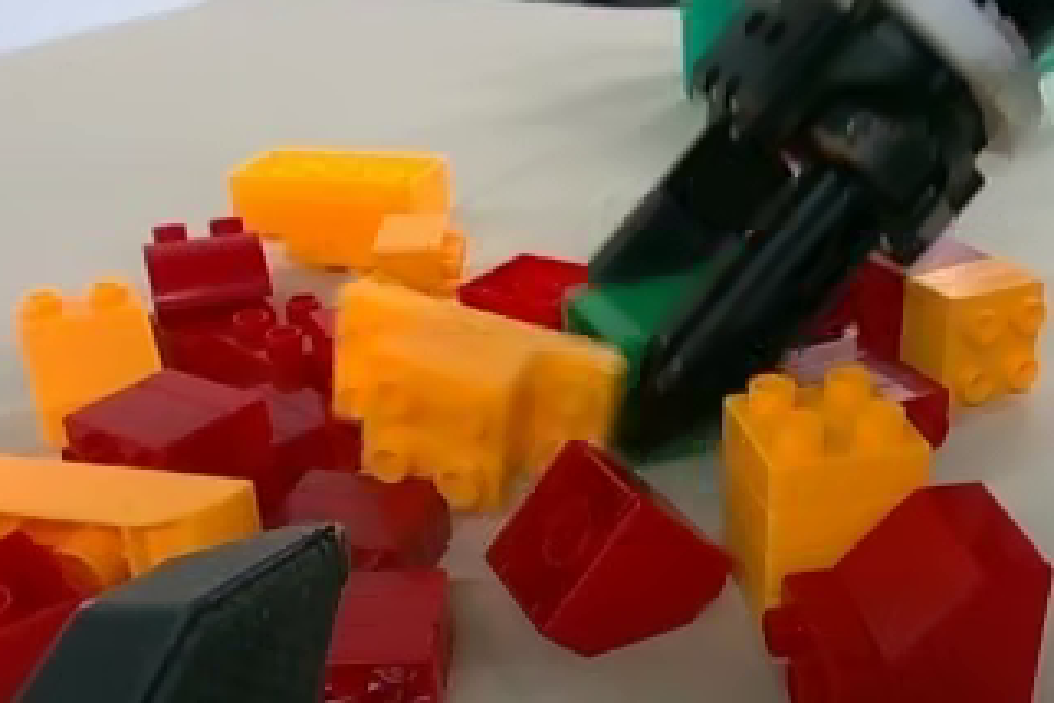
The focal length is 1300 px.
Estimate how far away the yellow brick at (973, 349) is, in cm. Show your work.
Actual size ≈ 3.7 cm
Endpoints: (973, 261), (973, 405)
Size in pixels = 405 - 261 = 144 px
Depth = focal length * actual size / size in pixels = 1300 * 3.7 / 144 = 33.4 cm
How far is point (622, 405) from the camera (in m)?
0.293
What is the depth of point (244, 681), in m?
0.081
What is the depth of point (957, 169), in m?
0.279
